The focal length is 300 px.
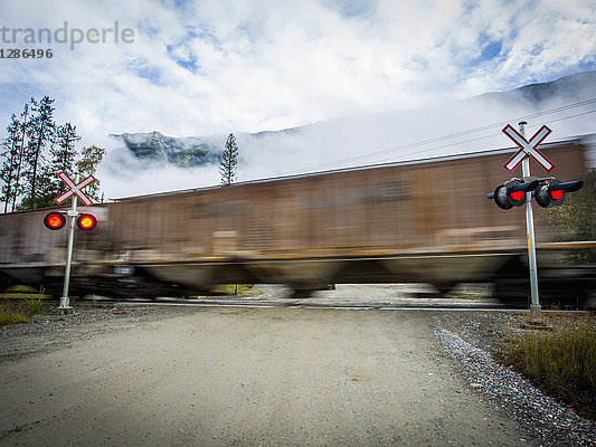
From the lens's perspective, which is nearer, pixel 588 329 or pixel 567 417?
pixel 567 417

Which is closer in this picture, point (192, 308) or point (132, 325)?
point (132, 325)

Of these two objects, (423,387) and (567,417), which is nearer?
(567,417)

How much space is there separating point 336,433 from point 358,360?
190 centimetres

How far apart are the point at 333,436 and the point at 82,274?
1282 centimetres

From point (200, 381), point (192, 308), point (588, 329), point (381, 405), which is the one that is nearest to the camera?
point (381, 405)

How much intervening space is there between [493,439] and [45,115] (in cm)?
4626

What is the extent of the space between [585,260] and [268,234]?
328 inches

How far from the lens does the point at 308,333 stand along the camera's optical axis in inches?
232

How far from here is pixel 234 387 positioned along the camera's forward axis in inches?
133

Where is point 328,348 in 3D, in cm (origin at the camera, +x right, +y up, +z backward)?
(50, -202, -489)

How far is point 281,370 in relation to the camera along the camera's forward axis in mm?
3880

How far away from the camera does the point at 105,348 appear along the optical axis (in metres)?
4.87

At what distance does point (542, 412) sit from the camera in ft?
9.10

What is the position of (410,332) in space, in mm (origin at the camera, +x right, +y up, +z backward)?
(2245, -2165, -5932)

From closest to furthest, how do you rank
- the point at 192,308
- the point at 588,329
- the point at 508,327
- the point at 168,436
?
the point at 168,436 → the point at 588,329 → the point at 508,327 → the point at 192,308

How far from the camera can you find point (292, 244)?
9.55 meters

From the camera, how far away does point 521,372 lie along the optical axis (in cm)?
372

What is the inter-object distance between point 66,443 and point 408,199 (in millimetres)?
8321

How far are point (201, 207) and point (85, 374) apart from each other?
25.4 feet

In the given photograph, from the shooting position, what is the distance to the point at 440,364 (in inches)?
161

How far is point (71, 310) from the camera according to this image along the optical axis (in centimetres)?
843

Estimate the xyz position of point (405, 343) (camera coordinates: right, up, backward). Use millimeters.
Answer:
(1843, -2061, -5125)
